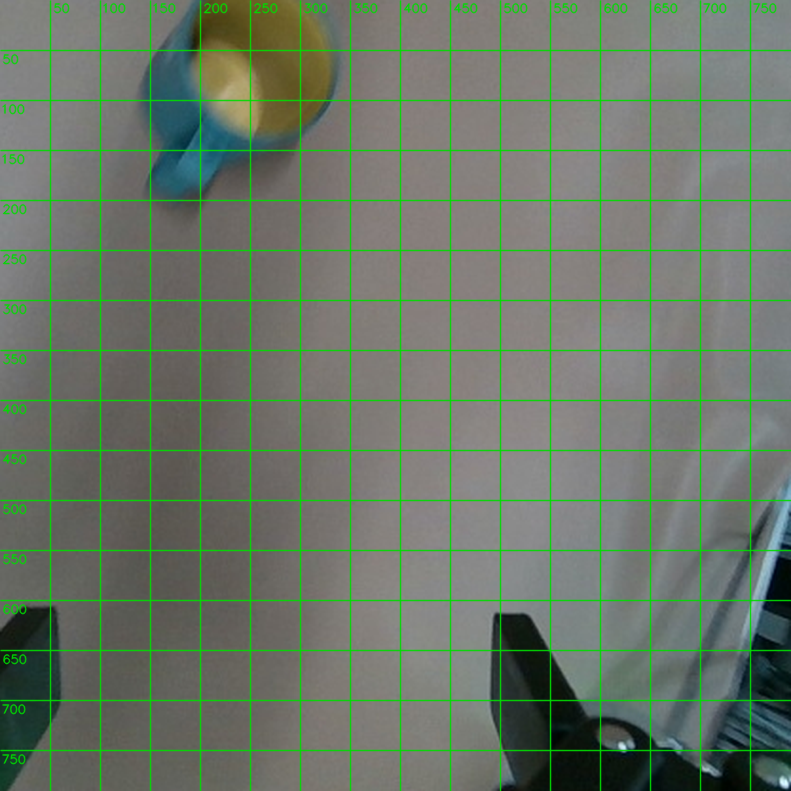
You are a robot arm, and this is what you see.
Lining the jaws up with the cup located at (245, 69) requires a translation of 3.7 cm to the left and 20.2 cm up.
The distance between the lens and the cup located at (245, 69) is 43.5 cm.
